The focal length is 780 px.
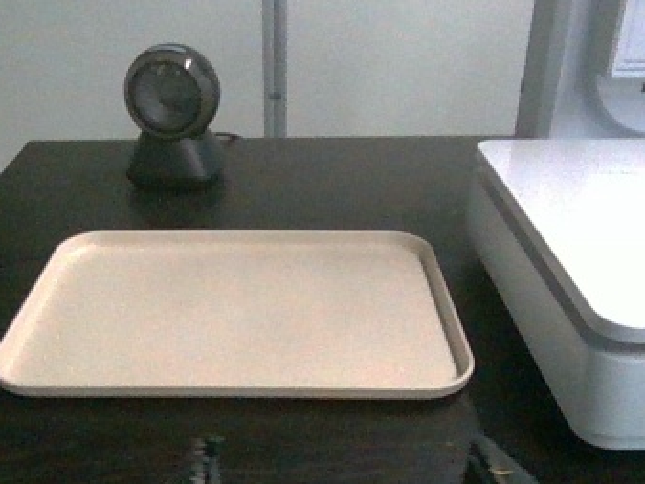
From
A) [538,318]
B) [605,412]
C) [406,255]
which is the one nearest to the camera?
[605,412]

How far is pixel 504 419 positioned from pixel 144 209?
0.403 m

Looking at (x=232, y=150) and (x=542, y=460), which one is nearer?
(x=542, y=460)

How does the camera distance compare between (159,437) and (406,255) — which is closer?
(159,437)

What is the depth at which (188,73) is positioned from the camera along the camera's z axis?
0.725 meters

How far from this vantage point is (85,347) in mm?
500

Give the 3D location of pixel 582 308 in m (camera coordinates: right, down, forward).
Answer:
(0.130, 0.034, 0.396)

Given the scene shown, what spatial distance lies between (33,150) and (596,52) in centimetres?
57.8

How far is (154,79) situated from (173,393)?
375mm

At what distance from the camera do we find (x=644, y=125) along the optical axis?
0.695 metres

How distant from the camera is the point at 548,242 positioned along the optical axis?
0.454 metres

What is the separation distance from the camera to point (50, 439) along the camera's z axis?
0.418m

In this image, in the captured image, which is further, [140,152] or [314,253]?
[140,152]

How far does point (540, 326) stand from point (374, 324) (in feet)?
0.387

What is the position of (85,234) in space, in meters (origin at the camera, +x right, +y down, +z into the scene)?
(-0.197, -0.006, 0.630)

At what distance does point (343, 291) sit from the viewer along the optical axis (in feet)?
1.875

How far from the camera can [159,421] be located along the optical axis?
1.429ft

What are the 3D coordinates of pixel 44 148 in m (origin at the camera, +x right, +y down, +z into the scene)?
(-0.311, -0.105, 0.857)

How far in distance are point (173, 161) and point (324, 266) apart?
0.743ft

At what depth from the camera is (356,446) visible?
16.49 inches

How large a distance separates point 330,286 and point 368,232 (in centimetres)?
8.0

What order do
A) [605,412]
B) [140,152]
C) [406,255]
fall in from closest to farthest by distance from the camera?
[605,412], [406,255], [140,152]

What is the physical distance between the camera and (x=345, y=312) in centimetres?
54.5
